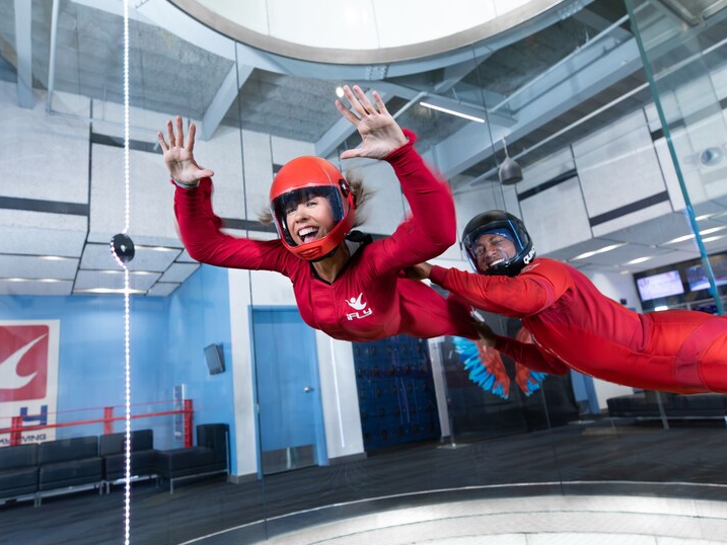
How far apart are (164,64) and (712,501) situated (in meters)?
5.30

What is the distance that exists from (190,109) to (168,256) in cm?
145

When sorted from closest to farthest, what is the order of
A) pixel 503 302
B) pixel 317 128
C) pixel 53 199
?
pixel 503 302 → pixel 53 199 → pixel 317 128

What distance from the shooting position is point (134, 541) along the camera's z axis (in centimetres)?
317

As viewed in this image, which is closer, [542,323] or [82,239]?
[542,323]

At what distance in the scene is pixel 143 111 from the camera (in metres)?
4.12

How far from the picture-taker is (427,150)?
15.7 feet

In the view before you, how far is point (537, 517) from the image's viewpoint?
3151 mm

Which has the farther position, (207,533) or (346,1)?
(346,1)

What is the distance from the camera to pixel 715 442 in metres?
4.90

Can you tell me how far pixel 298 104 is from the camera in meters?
4.63

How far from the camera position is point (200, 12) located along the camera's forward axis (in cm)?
372

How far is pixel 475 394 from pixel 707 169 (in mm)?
3075

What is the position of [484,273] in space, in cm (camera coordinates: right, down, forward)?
(51, 0, 199)

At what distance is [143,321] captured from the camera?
3.81 metres

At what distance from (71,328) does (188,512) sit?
1708mm

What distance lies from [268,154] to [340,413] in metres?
2.60

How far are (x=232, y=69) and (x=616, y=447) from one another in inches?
216

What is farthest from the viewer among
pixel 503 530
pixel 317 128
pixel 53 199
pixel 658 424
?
pixel 658 424

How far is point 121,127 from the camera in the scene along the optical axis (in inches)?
155

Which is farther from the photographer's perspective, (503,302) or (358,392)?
(358,392)

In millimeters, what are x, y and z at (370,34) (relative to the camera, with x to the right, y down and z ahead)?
(63, -2211, 4347)

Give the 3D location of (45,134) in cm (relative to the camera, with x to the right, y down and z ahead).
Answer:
(-258, -112, 374)
